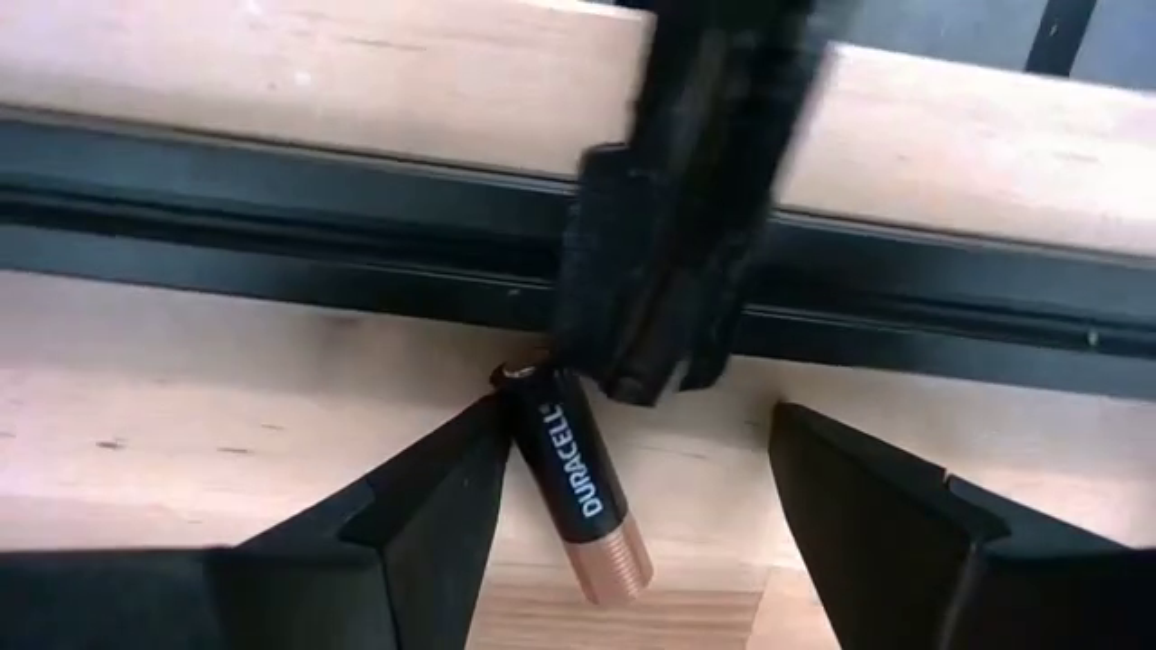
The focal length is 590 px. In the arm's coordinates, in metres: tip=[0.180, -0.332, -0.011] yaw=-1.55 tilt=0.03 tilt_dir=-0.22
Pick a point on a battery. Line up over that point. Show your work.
Battery: pixel (577, 479)
Going straight down, the gripper lands at: (646, 425)
Error right in the image ≈ -0.013 m
Error up in the image ≈ -0.001 m
Image right, in the arm's axes = (cos(yaw), sin(yaw)) = (cos(-1.55), sin(-1.55)) = (0.021, -1.000)
Image up, in the arm's axes = (-sin(yaw), cos(yaw)) = (1.000, 0.021)
Move = error right × image right + error up × image up = -0.013 × (0.021, -1.000) + (-0.001) × (1.000, 0.021) = (-0.001, 0.013) m
Target = tip + move = (0.180, -0.332) + (-0.001, 0.013) = (0.179, -0.319) m
Length of the move = √((-0.001)² + 0.013²) = 0.013 m
Lined up before moving (within 0.02 m)? 0.013 < 0.02, so yes
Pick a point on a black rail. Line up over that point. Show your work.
Black rail: pixel (271, 244)
Going straight down, the gripper lands at: (646, 425)
Error right in the image ≈ -0.057 m
Error up in the image ≈ 0.036 m
Image right, in the arm's axes = (cos(yaw), sin(yaw)) = (cos(-1.55), sin(-1.55)) = (0.021, -1.000)
Image up, in the arm's axes = (-sin(yaw), cos(yaw)) = (1.000, 0.021)
Move = error right × image right + error up × image up = -0.057 × (0.021, -1.000) + 0.036 × (1.000, 0.021) = (0.035, 0.058) m
Target = tip + move = (0.180, -0.332) + (0.035, 0.058) = (0.215, -0.274) m
Length of the move = √(0.035² + 0.058²) = 0.068 m
Lined up before moving (within 0.02 m)? 0.068 ≥ 0.02, so no
